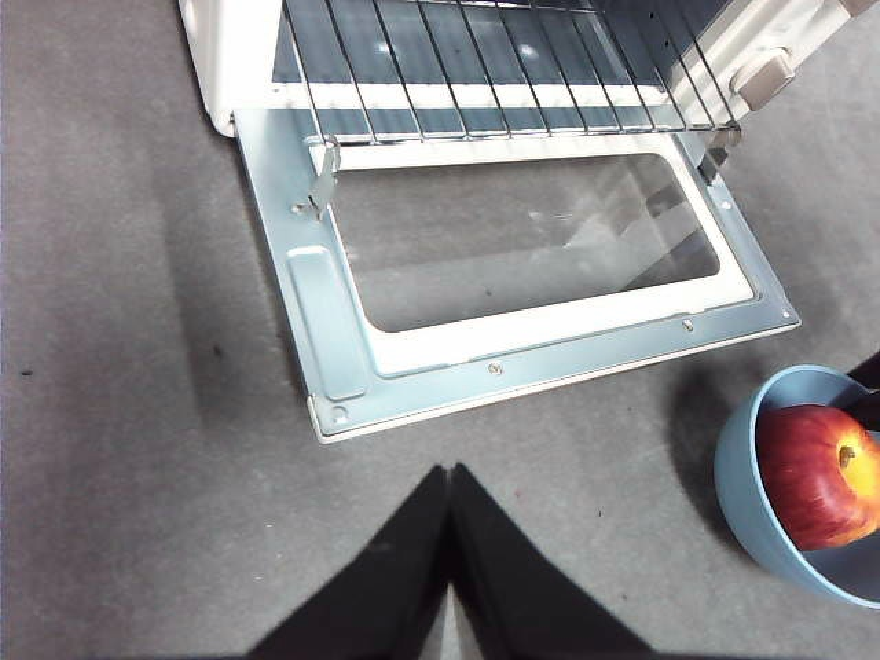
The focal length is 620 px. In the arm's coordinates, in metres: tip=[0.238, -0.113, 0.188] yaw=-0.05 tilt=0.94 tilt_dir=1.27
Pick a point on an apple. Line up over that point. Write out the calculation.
Apple: at (817, 454)
Where the gripper would land: (326, 600)
Gap right in the image ≈ 0.223 m
Gap up in the image ≈ 0.065 m
Image right, in the arm's axes = (cos(yaw), sin(yaw)) = (cos(-0.05), sin(-0.05)) = (0.999, -0.050)
Image up, in the arm's axes = (-sin(yaw), cos(yaw)) = (0.050, 0.999)
Move = gap right × image right + gap up × image up = 0.223 × (0.999, -0.050) + 0.065 × (0.050, 0.999) = (0.226, 0.054) m
Goal = tip + move = (0.238, -0.113) + (0.226, 0.054) = (0.464, -0.059) m
Distance to move = √(0.226² + 0.054²) = 0.232 m
Already lined up (within 0.02 m)? 0.232 ≥ 0.02, so no
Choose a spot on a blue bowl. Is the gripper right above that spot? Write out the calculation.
Blue bowl: at (844, 574)
Where the gripper would land: (326, 600)
Gap right in the image ≈ 0.256 m
Gap up in the image ≈ 0.017 m
Image right, in the arm's axes = (cos(yaw), sin(yaw)) = (cos(-0.05), sin(-0.05)) = (0.999, -0.050)
Image up, in the arm's axes = (-sin(yaw), cos(yaw)) = (0.050, 0.999)
Move = gap right × image right + gap up × image up = 0.256 × (0.999, -0.050) + 0.017 × (0.050, 0.999) = (0.257, 0.004) m
Goal = tip + move = (0.238, -0.113) + (0.257, 0.004) = (0.495, -0.109) m
Distance to move = √(0.257² + 0.004²) = 0.257 m
Lined up (within 0.02 m)? 0.257 ≥ 0.02, so no
